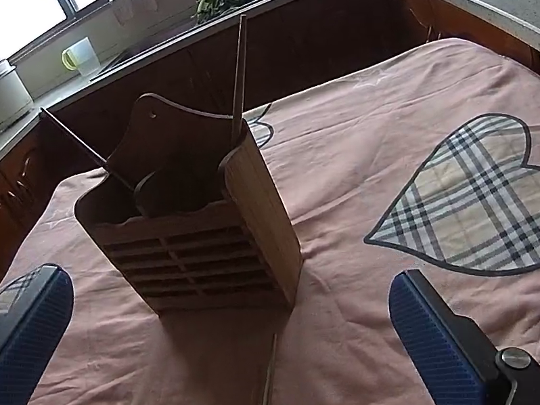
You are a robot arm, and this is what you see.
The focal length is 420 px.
[request] check: width of the slatted wooden utensil holder < 3 inches?
[reply] Nope
